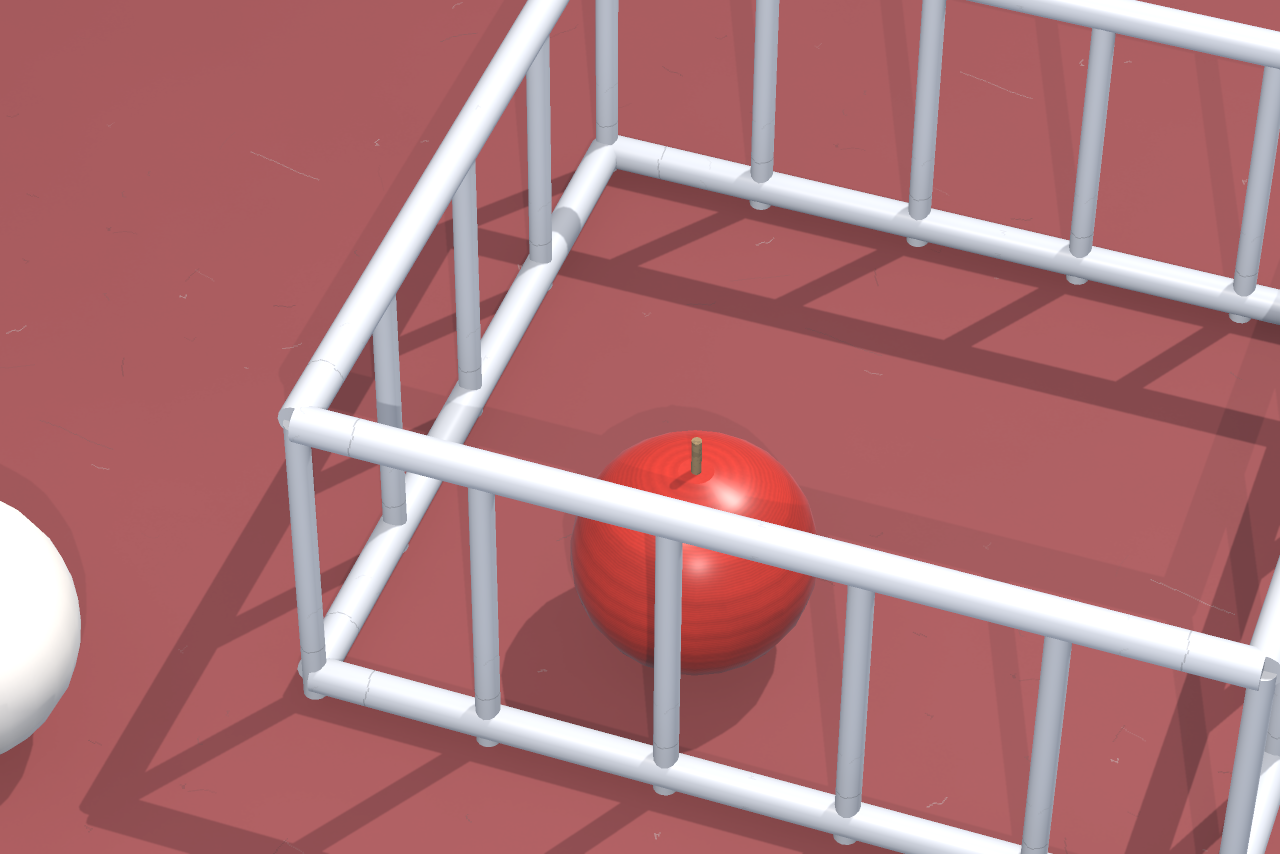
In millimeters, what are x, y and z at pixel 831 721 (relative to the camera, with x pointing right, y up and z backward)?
(47, -72, -988)

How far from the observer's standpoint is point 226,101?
1.156 metres

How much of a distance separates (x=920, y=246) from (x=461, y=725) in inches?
8.57

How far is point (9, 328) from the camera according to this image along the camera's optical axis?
1.087 meters

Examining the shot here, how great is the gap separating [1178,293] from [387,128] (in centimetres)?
22.8

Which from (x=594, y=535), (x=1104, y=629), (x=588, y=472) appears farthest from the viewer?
(x=588, y=472)

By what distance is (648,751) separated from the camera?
967 millimetres

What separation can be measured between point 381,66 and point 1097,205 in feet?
0.687

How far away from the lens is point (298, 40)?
1.176 meters

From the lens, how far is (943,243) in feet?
3.631

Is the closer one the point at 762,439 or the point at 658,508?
the point at 658,508

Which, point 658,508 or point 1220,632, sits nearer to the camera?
point 658,508

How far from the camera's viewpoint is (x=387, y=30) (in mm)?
1179

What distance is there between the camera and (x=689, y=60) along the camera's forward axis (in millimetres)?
1170

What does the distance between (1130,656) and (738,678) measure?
14.3cm

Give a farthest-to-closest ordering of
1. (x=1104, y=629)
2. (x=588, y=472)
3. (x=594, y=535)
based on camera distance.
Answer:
(x=588, y=472)
(x=594, y=535)
(x=1104, y=629)

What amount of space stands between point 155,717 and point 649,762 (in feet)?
0.402

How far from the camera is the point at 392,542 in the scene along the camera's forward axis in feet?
3.336

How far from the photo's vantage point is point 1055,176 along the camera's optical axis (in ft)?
3.721

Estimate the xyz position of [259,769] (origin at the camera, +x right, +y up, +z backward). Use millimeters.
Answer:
(-91, -82, -976)

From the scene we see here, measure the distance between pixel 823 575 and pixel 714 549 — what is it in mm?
26

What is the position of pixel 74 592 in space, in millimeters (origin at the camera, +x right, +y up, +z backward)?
(-134, -39, -963)

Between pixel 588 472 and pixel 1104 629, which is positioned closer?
pixel 1104 629
